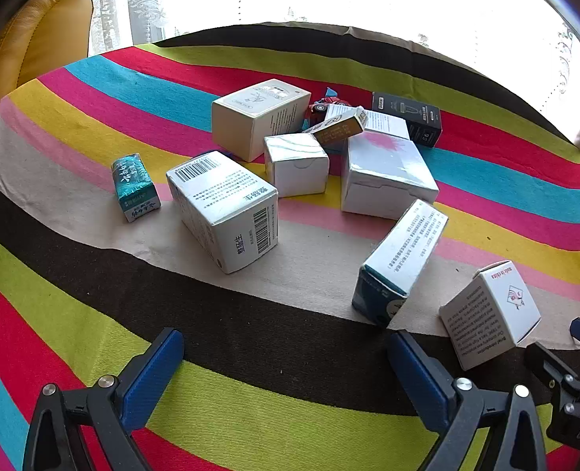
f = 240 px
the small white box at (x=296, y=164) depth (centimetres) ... 18
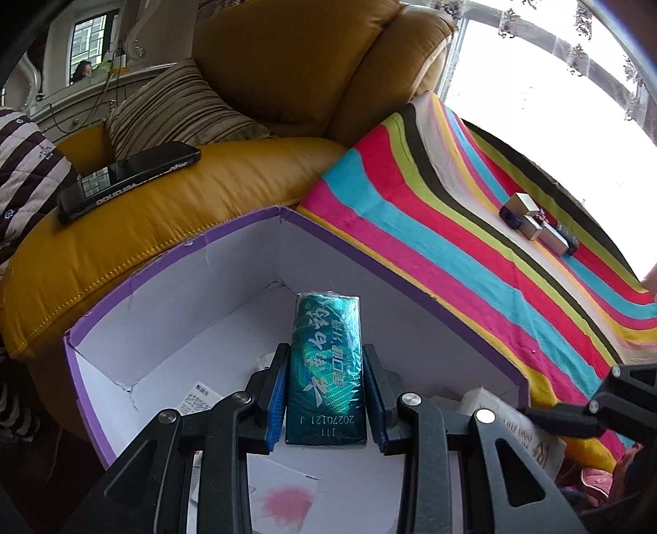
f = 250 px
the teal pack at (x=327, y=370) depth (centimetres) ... 11
